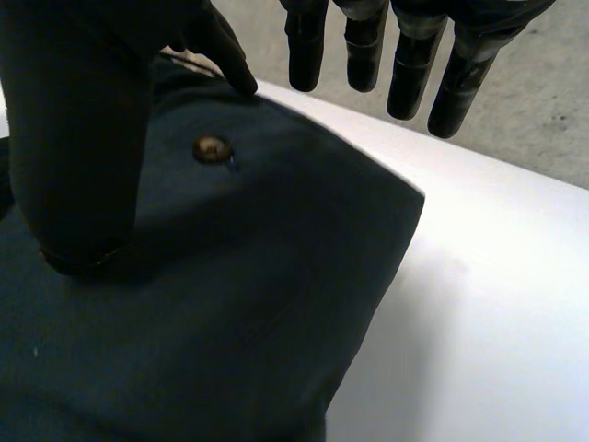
Estimate how far the spot at 534,104 lies from the spot at 508,115 in the physical scene.

That's roughly 0.032 meters.

What's the depth to the spot at 508,115?

Looks like 0.511 meters.

How far is the spot at 513,163 from the spot at 574,57?

Just about 0.146 meters.

How far does the spot at 338,87 sit from the spot at 344,40?

~0.079 meters

How far into the scene is the spot at 338,87, counting from the camera?

Around 0.659 meters.

Of the spot at 543,117 and the spot at 344,40, which lies nearer to the camera?

Pretty sure it's the spot at 543,117.

